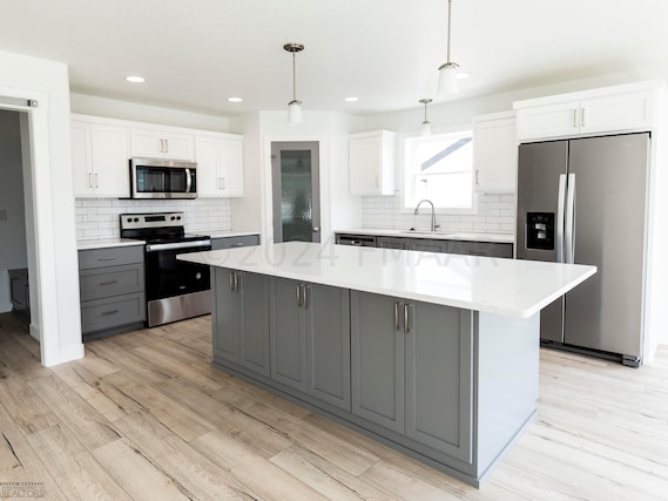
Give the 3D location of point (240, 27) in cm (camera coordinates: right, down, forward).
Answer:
(-59, -141, 292)

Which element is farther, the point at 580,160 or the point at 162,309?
the point at 162,309

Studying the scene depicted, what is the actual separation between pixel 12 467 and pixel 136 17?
2517 mm

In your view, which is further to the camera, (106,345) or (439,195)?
(439,195)

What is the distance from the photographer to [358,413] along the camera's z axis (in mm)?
2479

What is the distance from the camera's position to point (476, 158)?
451 centimetres

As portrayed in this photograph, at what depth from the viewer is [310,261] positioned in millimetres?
2956

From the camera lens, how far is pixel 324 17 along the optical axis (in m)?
2.76

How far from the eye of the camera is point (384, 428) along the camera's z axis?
7.77 ft

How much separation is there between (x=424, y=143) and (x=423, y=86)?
1.25 metres

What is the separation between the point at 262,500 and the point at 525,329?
1529 mm

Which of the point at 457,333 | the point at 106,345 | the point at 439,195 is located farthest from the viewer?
the point at 439,195

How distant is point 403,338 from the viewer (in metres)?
2.21

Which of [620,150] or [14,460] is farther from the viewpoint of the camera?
[620,150]

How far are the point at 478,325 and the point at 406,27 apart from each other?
78.7 inches

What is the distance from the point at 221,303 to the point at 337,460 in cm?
156

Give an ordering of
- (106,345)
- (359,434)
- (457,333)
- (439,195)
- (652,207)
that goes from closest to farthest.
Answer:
1. (457,333)
2. (359,434)
3. (652,207)
4. (106,345)
5. (439,195)

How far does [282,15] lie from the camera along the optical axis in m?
2.74

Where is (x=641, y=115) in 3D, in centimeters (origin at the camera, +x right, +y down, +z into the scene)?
(227, -99, 330)

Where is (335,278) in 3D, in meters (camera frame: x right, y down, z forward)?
(0.01, 0.14, 2.29)

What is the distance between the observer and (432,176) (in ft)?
18.0

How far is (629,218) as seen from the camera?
11.0 ft

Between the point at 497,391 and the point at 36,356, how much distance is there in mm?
3717
